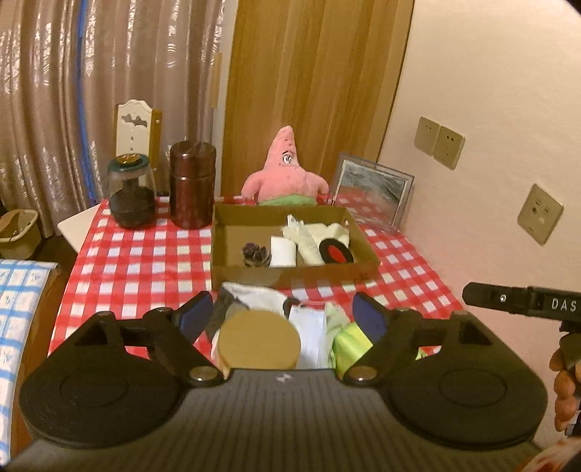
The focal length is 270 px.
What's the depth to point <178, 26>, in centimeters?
The depth is 102.6 centimeters.
